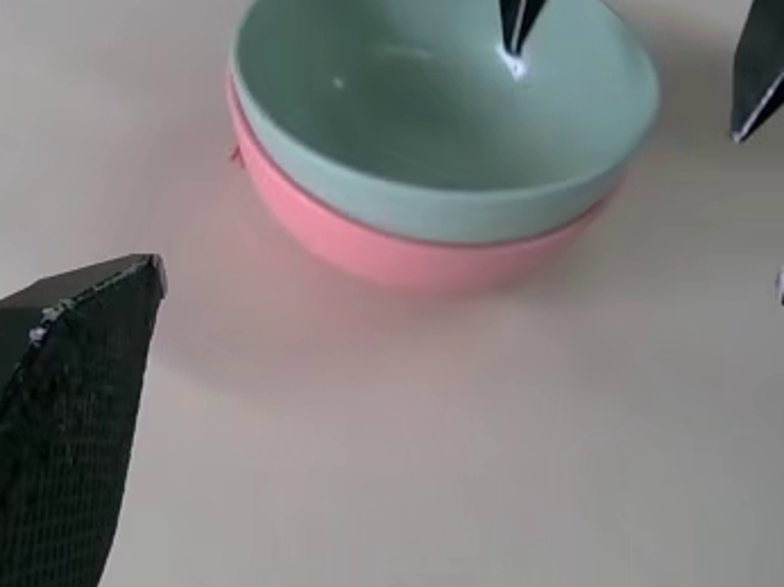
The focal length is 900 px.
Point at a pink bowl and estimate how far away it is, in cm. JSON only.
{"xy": [368, 252], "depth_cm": 24.9}
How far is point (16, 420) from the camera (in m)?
0.066
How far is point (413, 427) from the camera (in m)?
0.257
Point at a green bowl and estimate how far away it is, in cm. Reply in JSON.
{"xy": [377, 82], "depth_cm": 32.3}
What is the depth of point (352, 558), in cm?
23.0
